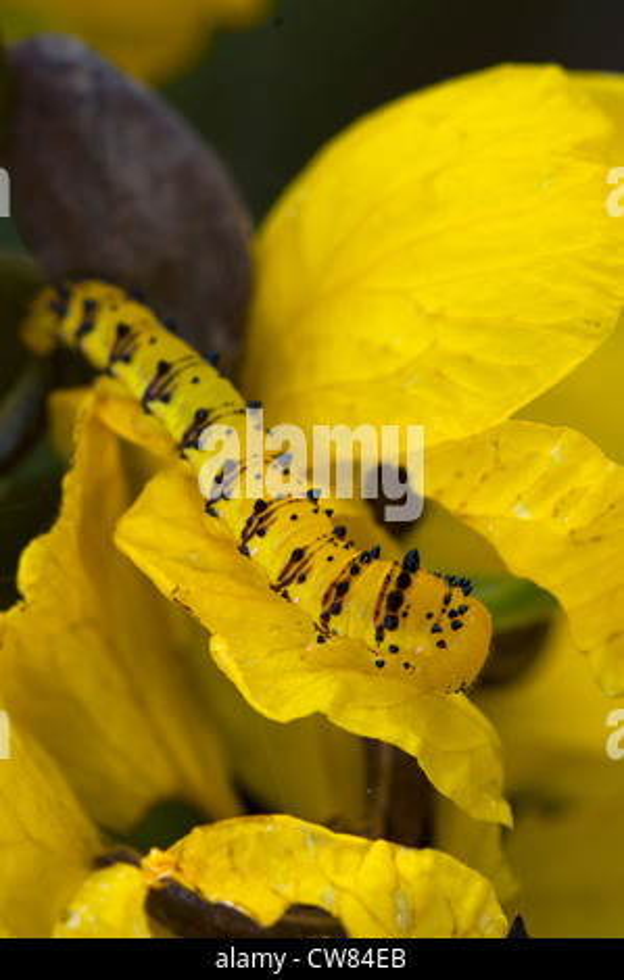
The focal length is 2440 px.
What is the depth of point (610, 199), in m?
0.126
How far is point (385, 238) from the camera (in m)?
0.132
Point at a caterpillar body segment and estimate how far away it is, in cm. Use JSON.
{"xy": [274, 524], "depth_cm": 11.9}
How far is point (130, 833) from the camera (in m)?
0.130
